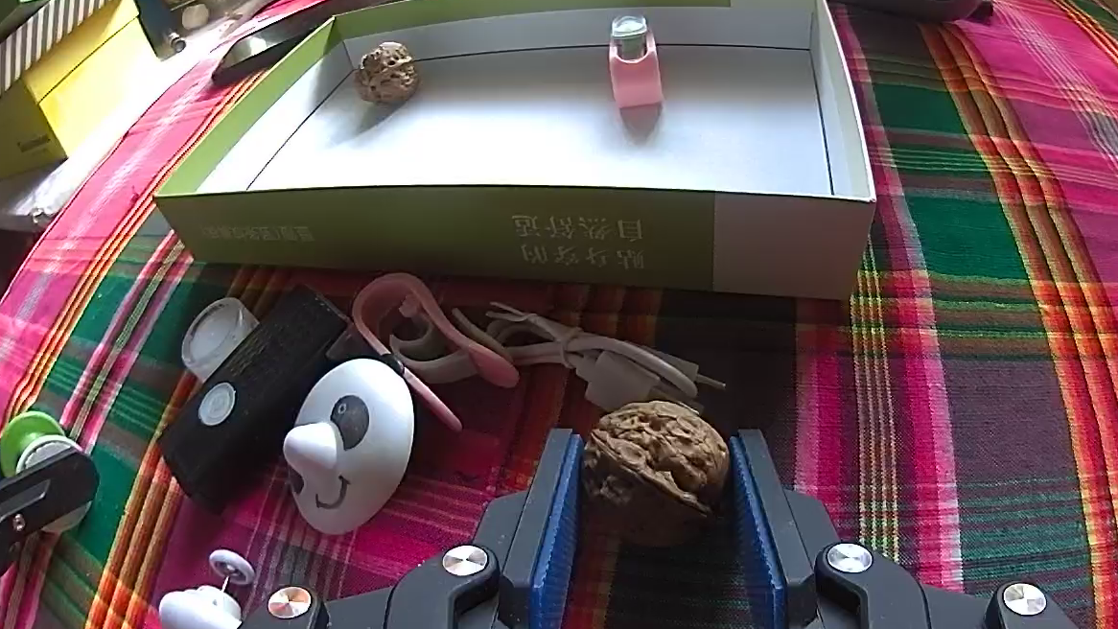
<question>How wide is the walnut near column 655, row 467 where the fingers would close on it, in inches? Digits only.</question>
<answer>1.1</answer>
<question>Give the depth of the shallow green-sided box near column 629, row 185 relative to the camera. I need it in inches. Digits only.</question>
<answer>5.2</answer>
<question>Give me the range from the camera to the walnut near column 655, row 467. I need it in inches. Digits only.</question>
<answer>4.2</answer>
